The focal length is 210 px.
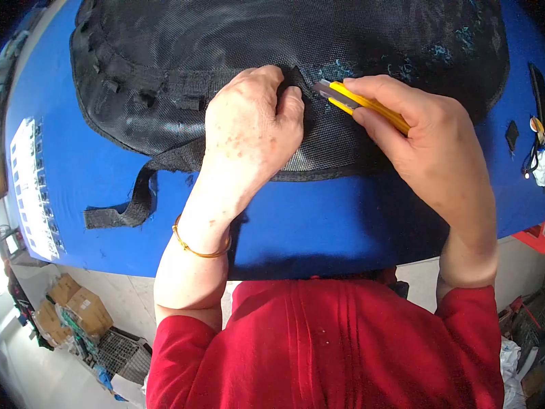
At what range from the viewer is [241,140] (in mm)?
142

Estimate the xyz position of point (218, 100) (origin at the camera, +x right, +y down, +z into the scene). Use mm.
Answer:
(-44, -86, 152)

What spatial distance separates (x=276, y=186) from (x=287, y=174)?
21 mm

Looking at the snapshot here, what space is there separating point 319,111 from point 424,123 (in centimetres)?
12.1

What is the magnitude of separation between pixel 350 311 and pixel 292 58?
10.76 inches

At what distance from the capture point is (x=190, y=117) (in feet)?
0.712

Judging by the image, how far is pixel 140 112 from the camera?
21.9 centimetres

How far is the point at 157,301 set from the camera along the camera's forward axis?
242mm

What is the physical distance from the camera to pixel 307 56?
6.99 inches

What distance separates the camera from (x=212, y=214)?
163 mm

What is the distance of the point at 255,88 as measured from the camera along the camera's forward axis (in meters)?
0.137

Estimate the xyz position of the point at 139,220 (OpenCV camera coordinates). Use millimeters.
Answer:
(-192, 20, 255)

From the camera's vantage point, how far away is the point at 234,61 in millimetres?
192

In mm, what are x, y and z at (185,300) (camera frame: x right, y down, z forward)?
(-111, 120, 226)

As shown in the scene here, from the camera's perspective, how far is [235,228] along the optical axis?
260 mm

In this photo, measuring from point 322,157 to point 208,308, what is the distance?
0.780 feet
